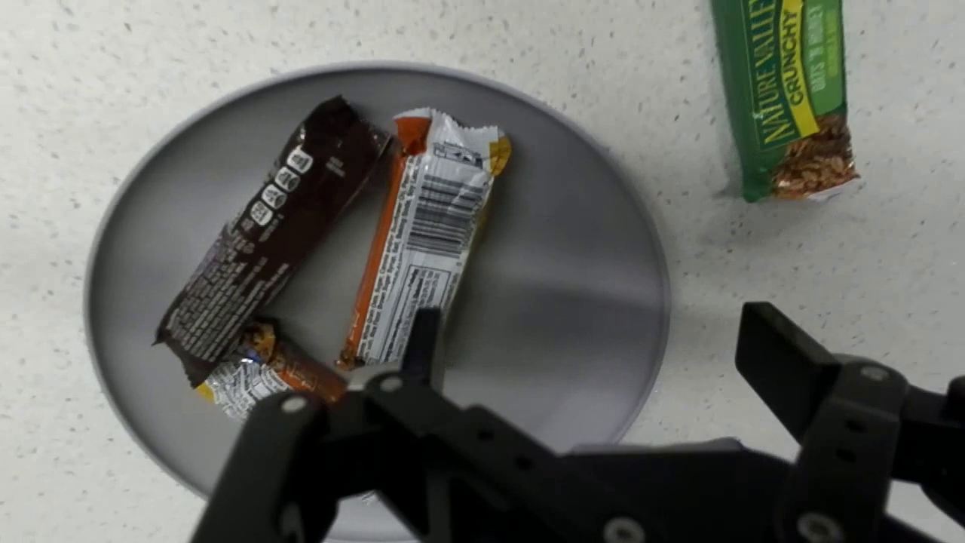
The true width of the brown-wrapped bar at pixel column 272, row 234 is 2.9 cm.
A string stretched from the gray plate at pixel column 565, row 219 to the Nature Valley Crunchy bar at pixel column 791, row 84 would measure 10.4 cm.
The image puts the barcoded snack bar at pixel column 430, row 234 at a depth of 22.0 cm.
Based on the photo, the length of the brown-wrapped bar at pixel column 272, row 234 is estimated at 12.6 cm.
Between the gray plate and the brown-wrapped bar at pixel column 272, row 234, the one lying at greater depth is the gray plate.
